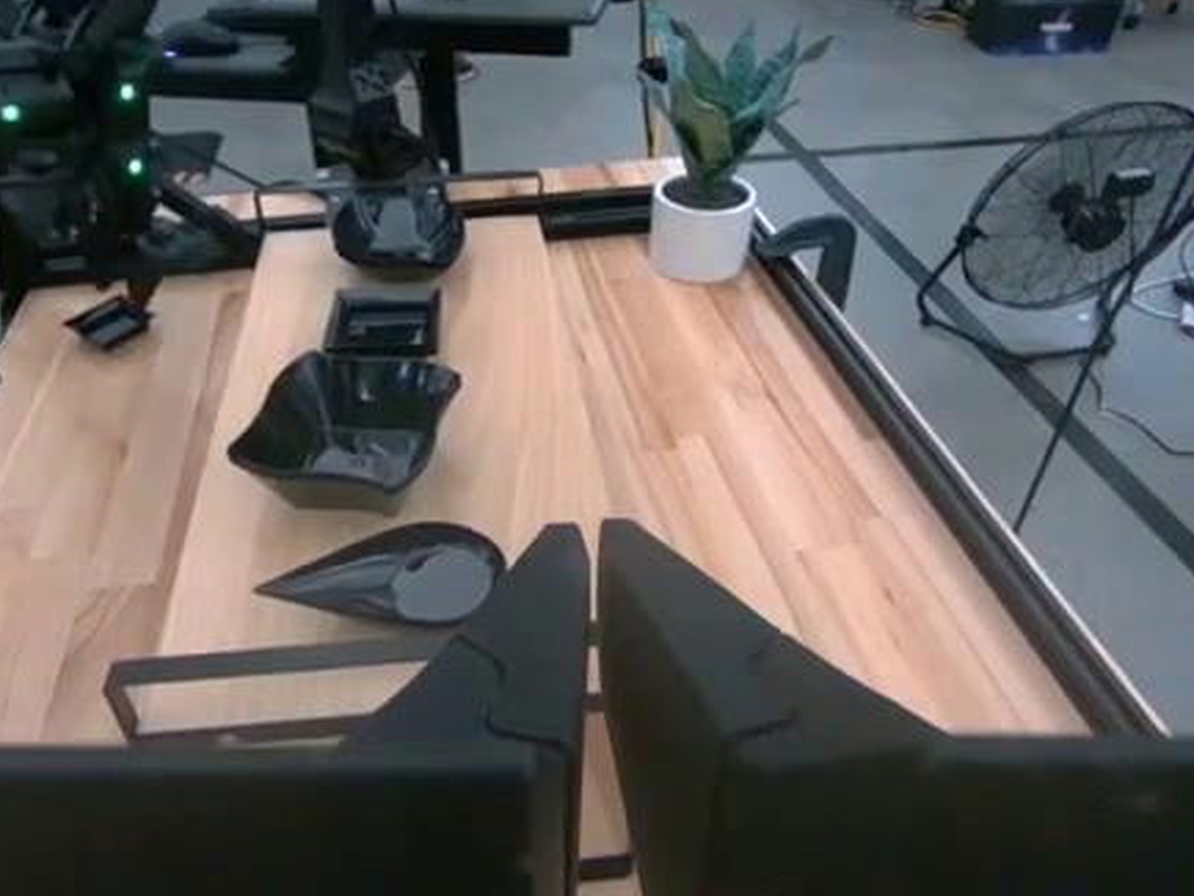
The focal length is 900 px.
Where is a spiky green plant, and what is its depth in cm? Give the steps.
Pixel: (721, 100)
Opposite edges: (700, 204), (734, 42)
Size in the image = √((734 − 700)² + (204 − 42)²) = 166 px
Real size ≈ 14.6 cm
Depth = focal length × real size ÷ size in the image = 900 × 14.6 ÷ 166 = 79.2 cm
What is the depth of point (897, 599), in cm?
55.1
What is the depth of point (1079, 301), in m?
2.113
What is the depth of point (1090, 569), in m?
1.667
